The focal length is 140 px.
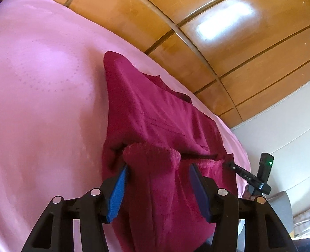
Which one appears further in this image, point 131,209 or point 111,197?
point 131,209

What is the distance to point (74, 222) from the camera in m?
0.081

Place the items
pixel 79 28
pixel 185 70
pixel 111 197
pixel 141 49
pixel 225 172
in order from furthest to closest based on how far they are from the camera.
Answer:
pixel 185 70 → pixel 141 49 → pixel 225 172 → pixel 79 28 → pixel 111 197

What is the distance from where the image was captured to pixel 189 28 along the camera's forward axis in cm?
42.4

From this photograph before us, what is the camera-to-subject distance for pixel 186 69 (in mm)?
612

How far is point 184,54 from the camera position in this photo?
21.03 inches

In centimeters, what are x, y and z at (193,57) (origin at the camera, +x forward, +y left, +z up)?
(55.4, -17.6, 31.6)

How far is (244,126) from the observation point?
1121mm

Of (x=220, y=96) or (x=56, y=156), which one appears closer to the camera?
(x=56, y=156)

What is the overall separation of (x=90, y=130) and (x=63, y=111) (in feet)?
0.131

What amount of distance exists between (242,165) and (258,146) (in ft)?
1.544

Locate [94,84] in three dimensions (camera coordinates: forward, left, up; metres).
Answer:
(0.186, 0.091, 0.063)

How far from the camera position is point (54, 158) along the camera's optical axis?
0.100 m

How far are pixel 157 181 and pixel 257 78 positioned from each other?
959 millimetres

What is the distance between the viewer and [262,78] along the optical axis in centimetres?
68.2

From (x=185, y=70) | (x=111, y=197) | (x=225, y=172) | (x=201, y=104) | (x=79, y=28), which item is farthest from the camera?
(x=201, y=104)

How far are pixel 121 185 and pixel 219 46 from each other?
660 millimetres

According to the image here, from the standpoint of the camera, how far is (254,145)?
103.1cm

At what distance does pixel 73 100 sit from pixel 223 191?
17.8 cm

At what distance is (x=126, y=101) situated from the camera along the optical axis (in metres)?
0.164

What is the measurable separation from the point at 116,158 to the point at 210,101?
0.833 metres

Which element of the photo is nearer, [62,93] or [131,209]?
[131,209]

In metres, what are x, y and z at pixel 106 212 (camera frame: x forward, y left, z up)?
(0.062, 0.028, -0.047)
